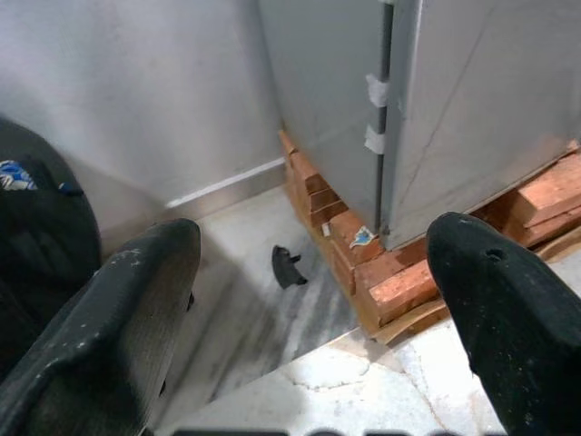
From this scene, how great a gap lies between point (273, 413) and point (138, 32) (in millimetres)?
791

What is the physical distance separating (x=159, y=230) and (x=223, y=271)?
2.879 feet

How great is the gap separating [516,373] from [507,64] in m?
0.50

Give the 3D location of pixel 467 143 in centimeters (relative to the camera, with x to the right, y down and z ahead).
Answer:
(25.5, -10.7, 53.2)

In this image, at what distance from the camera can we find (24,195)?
0.47 metres

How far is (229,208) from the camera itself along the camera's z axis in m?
1.06

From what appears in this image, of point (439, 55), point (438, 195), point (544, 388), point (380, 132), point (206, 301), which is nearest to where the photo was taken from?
point (544, 388)

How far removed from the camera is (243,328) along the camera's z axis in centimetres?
84.9

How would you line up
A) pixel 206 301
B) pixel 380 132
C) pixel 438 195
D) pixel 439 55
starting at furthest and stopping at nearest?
pixel 206 301
pixel 438 195
pixel 380 132
pixel 439 55

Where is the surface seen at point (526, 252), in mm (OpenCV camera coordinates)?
(46, 7, 72)

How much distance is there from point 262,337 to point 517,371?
0.81m

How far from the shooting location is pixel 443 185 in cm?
58.1

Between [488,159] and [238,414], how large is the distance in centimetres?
66.7

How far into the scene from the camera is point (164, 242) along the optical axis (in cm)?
8.0

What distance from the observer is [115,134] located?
820mm

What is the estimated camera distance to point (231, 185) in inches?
39.89

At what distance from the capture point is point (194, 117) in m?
0.86

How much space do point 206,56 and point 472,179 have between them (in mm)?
590

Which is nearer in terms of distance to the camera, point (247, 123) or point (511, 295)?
point (511, 295)

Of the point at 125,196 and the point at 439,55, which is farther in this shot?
the point at 125,196

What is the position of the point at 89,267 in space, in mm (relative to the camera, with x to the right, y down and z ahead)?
(-266, 66, 482)

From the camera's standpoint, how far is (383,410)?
2.285 ft

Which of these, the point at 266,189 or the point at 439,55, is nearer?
the point at 439,55
